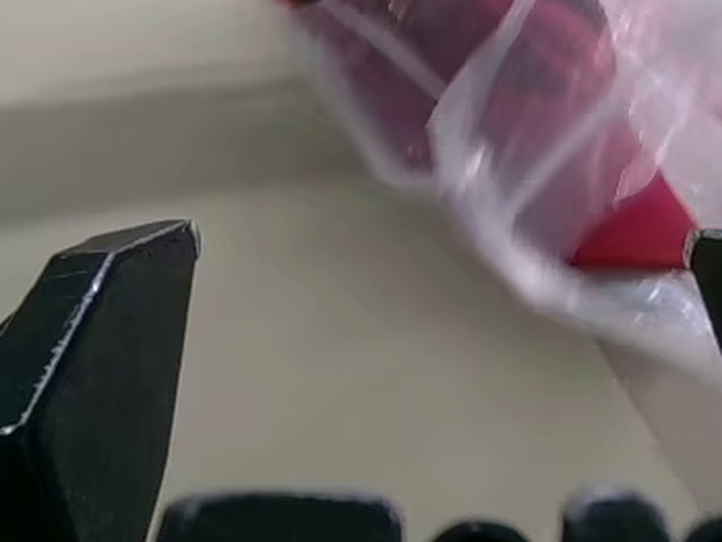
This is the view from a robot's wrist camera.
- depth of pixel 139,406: 80 mm
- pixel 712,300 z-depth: 97 mm
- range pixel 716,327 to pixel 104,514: 71 mm
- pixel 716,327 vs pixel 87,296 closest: Pixel 87,296
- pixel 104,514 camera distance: 71 mm
